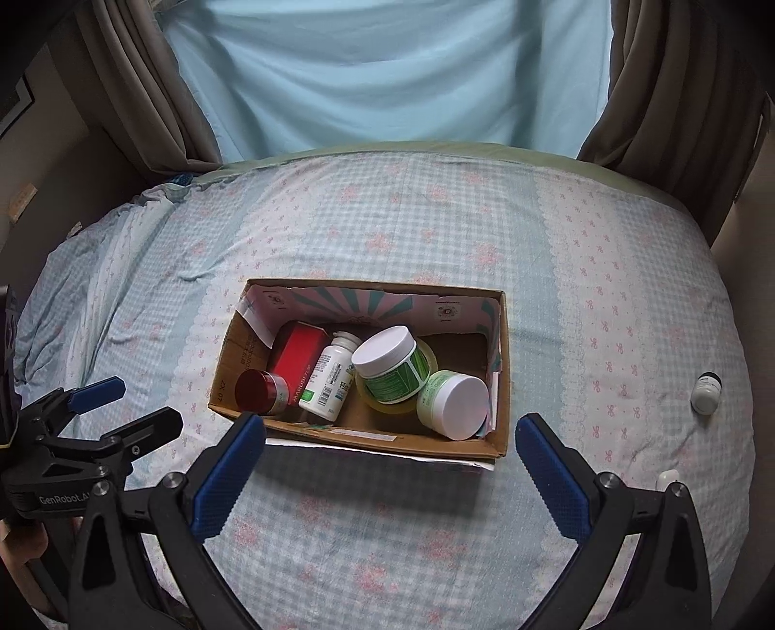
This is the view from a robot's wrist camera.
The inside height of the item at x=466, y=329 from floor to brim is 9.3 centimetres.
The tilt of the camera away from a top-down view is 29 deg.
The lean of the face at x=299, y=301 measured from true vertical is 4 deg.
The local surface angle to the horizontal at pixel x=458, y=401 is 42 deg.
